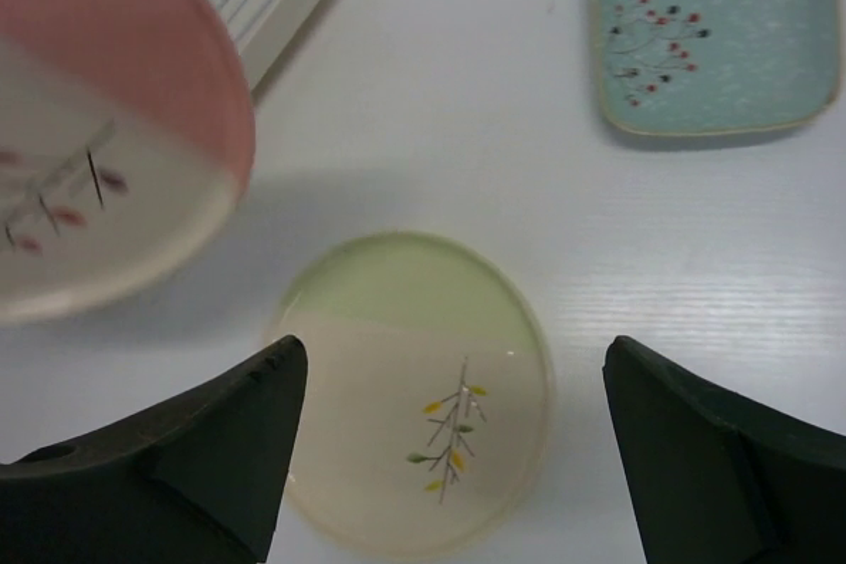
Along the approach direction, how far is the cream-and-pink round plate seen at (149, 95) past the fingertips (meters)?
0.082
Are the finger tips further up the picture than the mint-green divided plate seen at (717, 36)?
no
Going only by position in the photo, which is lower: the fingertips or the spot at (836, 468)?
the spot at (836, 468)
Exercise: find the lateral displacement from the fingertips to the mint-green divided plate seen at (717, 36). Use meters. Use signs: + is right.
+0.161
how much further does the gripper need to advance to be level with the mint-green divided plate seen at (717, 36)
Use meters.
0.246
